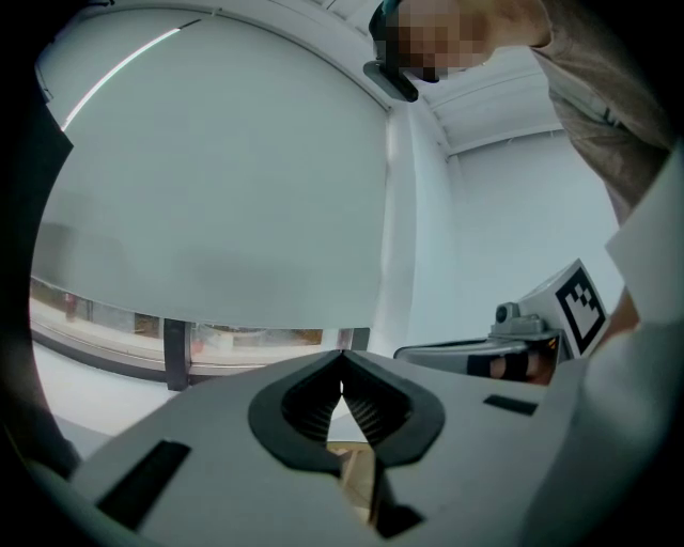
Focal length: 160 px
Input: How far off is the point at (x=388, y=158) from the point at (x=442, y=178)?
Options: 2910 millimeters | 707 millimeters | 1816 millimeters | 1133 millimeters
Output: 707 millimeters
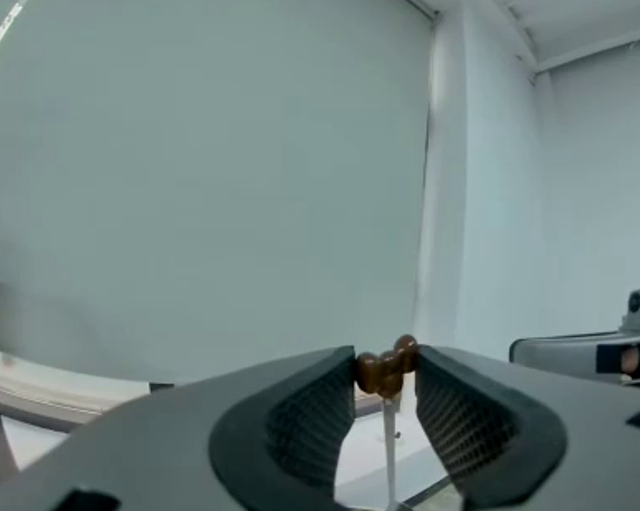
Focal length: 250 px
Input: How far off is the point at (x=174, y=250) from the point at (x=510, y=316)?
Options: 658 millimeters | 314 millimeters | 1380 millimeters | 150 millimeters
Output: 1380 millimeters
